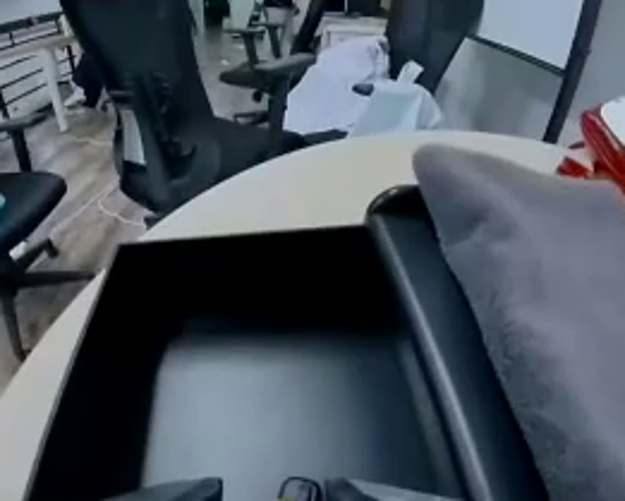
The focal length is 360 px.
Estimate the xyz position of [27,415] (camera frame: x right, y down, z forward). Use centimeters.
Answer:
(-14.1, 7.9, 13.4)

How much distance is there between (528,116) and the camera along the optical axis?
4.177 feet

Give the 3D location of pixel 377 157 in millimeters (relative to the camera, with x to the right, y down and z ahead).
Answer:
(72, -104, 400)

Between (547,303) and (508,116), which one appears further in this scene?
(508,116)

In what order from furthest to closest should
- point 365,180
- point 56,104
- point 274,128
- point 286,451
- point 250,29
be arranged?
1. point 56,104
2. point 250,29
3. point 274,128
4. point 365,180
5. point 286,451

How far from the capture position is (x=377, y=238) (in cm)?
15.3

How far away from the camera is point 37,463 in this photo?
2.86 inches

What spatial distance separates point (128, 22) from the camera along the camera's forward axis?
2.403 feet

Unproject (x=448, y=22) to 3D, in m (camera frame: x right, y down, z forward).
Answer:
(0.493, -0.814, 1.186)

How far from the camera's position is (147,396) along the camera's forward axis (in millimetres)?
151

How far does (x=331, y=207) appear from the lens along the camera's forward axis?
0.306 metres

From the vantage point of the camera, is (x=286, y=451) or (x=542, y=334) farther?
(x=286, y=451)

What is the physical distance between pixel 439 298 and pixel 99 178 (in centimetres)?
226.4

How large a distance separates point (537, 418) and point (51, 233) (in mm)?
1909

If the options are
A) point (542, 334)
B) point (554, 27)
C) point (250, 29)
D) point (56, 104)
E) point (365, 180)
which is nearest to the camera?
point (542, 334)

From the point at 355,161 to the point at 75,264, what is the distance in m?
1.379

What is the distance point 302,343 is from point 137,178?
991mm

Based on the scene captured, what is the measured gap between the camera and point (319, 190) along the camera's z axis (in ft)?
1.078

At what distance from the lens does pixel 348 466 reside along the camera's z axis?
131mm

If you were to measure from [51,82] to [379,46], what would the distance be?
259.5 cm

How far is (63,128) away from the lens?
2598 mm

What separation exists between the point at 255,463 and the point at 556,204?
0.544ft

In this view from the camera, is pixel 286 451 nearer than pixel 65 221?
Yes
